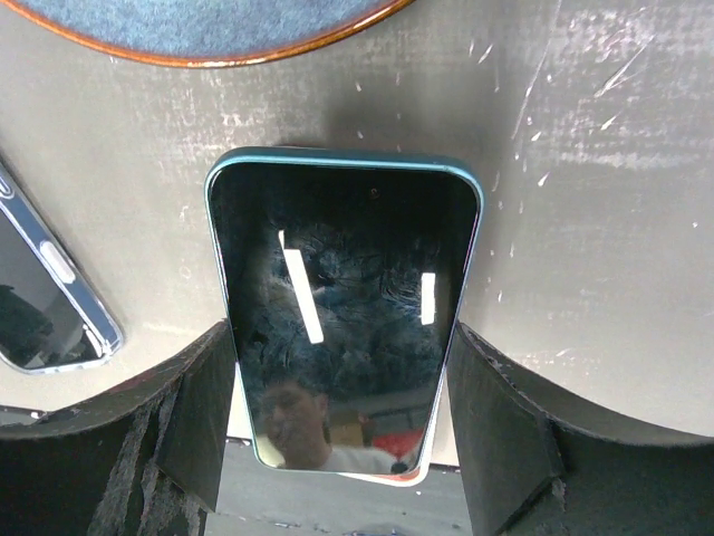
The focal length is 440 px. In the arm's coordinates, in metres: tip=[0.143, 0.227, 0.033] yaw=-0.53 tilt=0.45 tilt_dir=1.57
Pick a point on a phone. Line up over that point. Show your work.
Phone: at (347, 290)
Spot straight below the gripper: (346, 331)
Offset right in the picture ≈ 0.003 m
Offset up in the picture ≈ 0.024 m
Picture right, in the arm's axes = (cos(yaw), sin(yaw)) = (cos(-0.53), sin(-0.53)) = (0.863, -0.506)
Picture up, in the arm's axes = (-sin(yaw), cos(yaw)) = (0.506, 0.863)
Move = offset right · picture right + offset up · picture up = 0.003 · (0.863, -0.506) + 0.024 · (0.506, 0.863) = (0.015, 0.019) m
Goal = tip + move = (0.143, 0.227) + (0.015, 0.019) = (0.158, 0.246) m
Length of the move = √(0.015² + 0.019²) = 0.024 m
Lined up already (within 0.02 m)? 0.024 ≥ 0.02, so no
